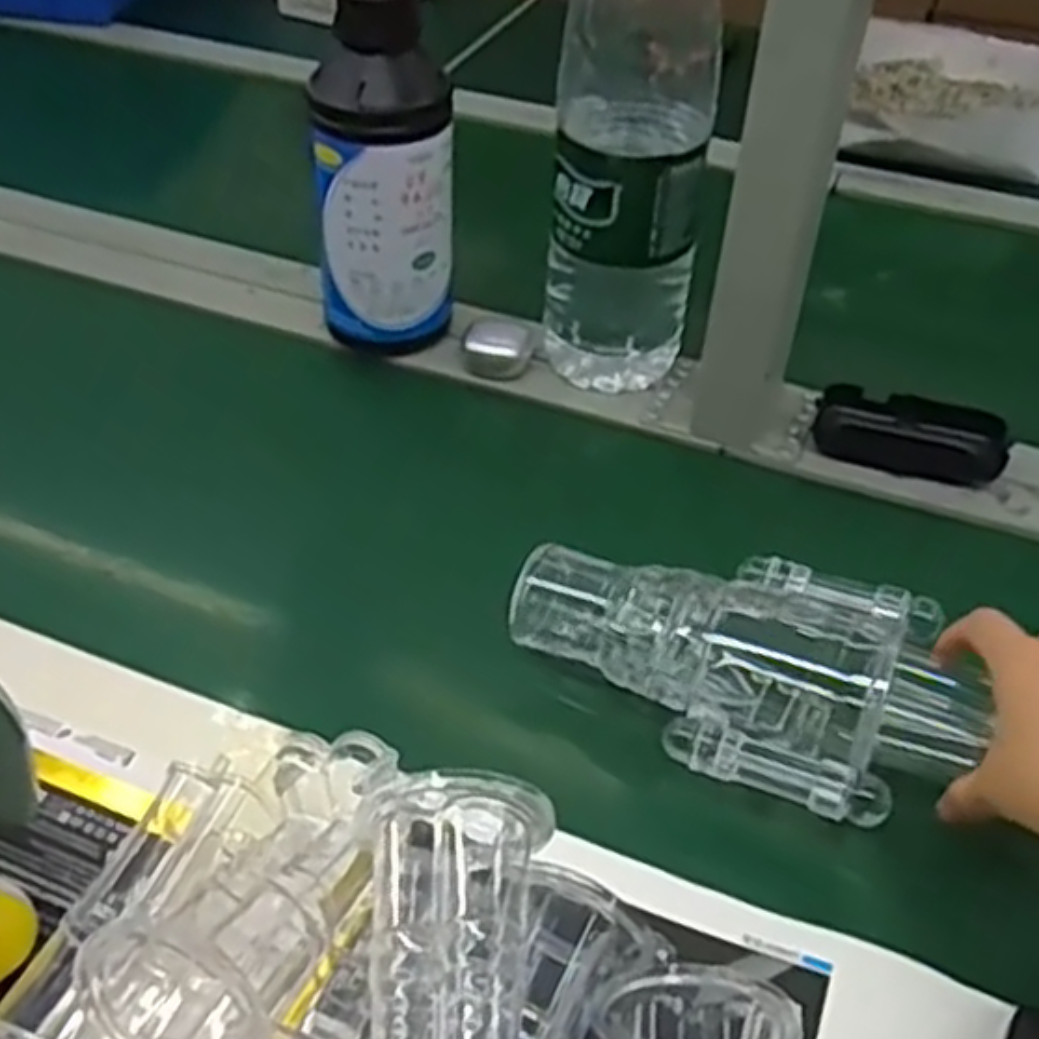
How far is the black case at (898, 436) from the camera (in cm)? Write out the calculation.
Opposite edges: (814, 418), (1008, 457)
True size ≈ 12.2 cm
Size in the image = √((1008 - 814)² + (457 - 418)²) = 198 px
Focal length ≈ 1160 px
Depth = focal length · true size / size in the image = 1160 · 12.2 / 198 = 71.5 cm
